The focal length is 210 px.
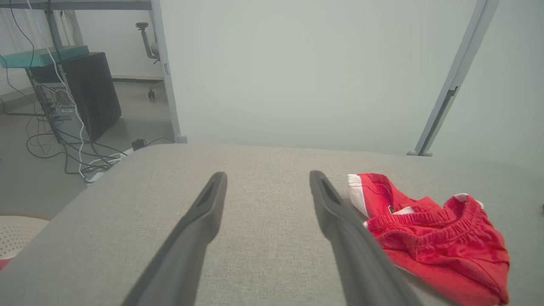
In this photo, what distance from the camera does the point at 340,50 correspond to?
668mm

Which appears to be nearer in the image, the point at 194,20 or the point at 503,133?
the point at 194,20

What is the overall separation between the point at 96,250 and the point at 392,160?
577 millimetres

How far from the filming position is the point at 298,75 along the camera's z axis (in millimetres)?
716

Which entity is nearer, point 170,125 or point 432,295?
point 432,295

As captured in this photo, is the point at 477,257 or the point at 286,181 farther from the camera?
the point at 286,181

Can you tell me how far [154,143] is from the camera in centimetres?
132.1

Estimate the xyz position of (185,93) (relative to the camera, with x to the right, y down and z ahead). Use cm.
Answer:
(-31.4, -25.7, 76.5)

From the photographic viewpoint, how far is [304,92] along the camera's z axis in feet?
2.45

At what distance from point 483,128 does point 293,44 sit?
0.81m

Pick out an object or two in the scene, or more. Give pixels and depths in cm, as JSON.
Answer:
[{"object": "red shorts", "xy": [433, 238], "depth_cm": 24.0}]

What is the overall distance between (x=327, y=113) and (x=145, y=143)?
3.271 feet

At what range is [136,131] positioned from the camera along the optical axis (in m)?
1.46

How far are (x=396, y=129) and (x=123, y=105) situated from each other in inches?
86.02

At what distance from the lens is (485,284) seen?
20.3cm

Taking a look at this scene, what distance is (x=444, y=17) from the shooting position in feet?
1.98

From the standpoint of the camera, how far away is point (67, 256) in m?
0.25

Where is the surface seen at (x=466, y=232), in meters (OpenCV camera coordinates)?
(0.233, 0.083, 0.239)
